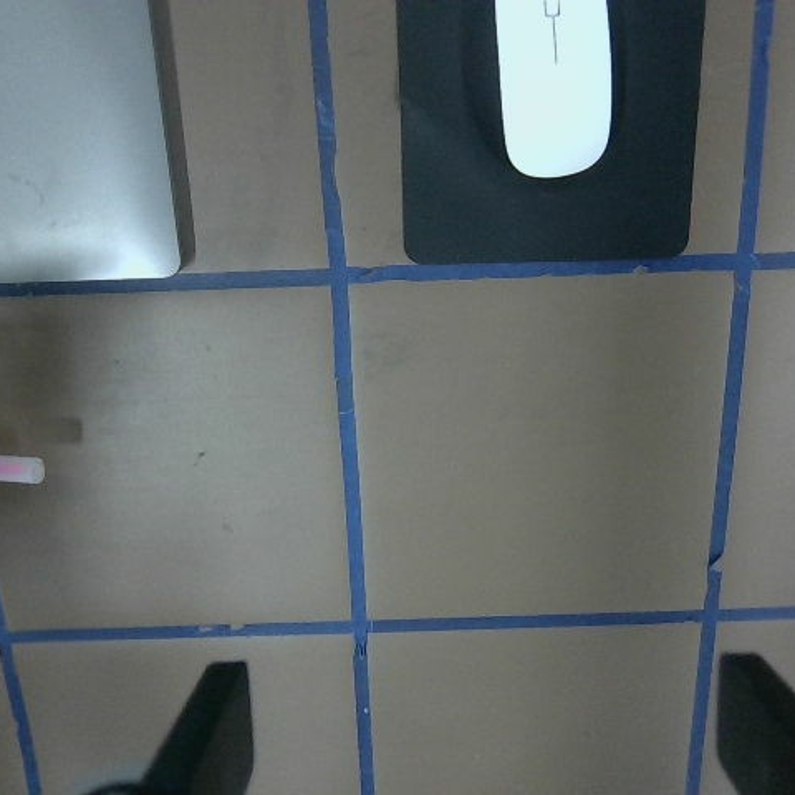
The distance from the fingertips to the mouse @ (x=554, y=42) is 340 mm.
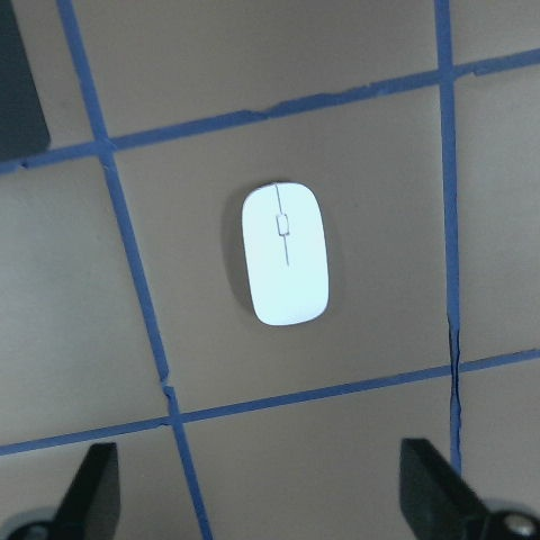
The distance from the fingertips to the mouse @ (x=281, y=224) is 235 mm.
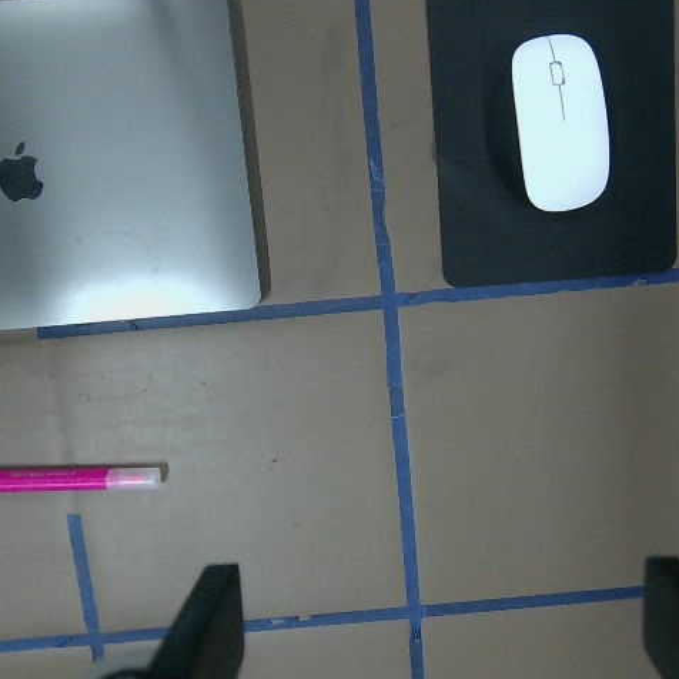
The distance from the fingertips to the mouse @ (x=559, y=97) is 355 mm.
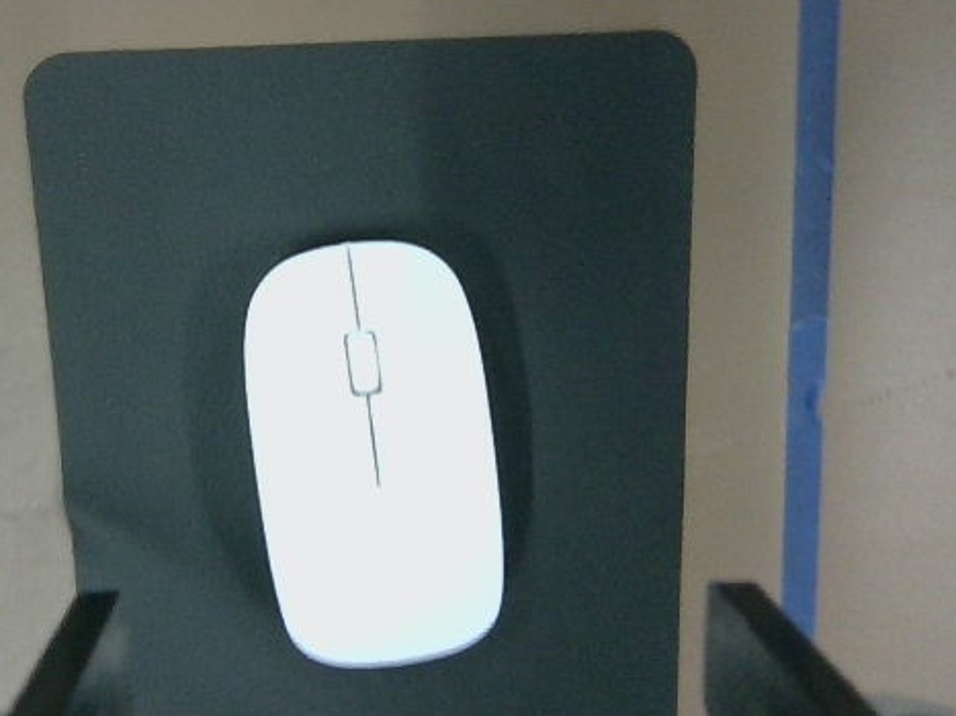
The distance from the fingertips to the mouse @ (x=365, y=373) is 73 mm.
